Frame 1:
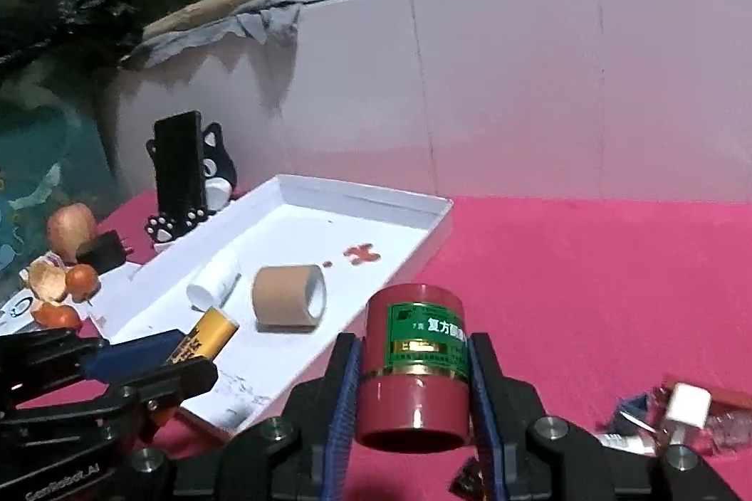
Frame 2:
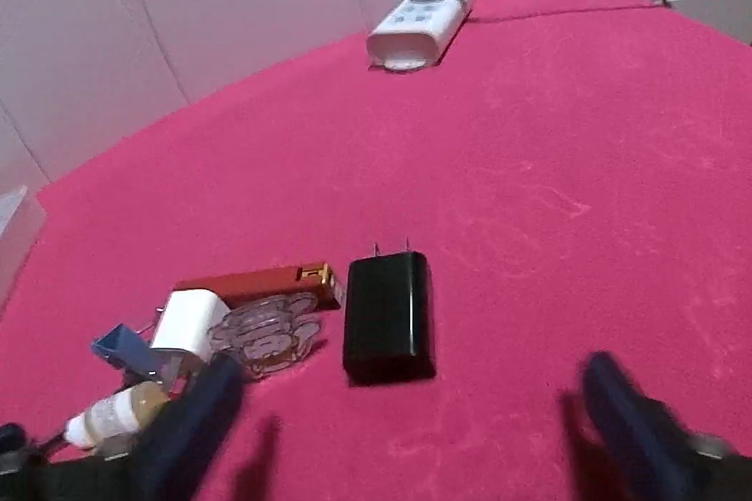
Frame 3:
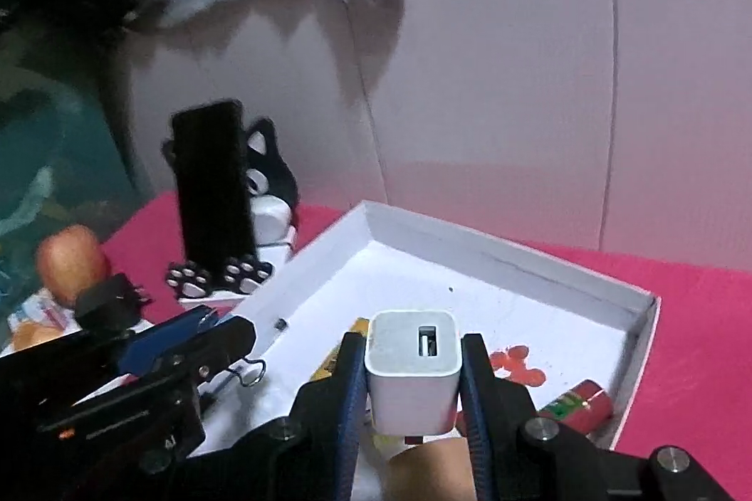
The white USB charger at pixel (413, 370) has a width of 2.3 centimetres.
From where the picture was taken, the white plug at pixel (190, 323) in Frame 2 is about 15.1 centimetres away.
